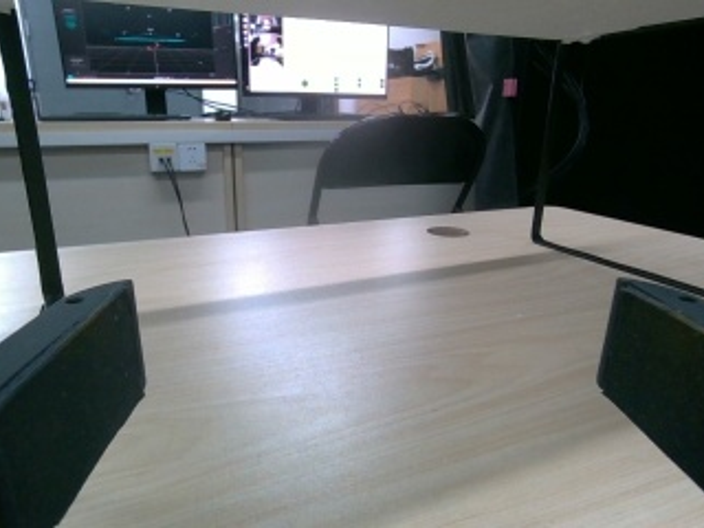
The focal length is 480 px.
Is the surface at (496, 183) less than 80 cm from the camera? no
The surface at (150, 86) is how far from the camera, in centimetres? About 169.3 cm.
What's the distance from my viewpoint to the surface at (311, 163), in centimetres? Depth: 169.1 cm.
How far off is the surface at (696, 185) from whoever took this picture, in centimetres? Estimated at 124.0 cm.
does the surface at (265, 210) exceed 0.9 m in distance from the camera yes
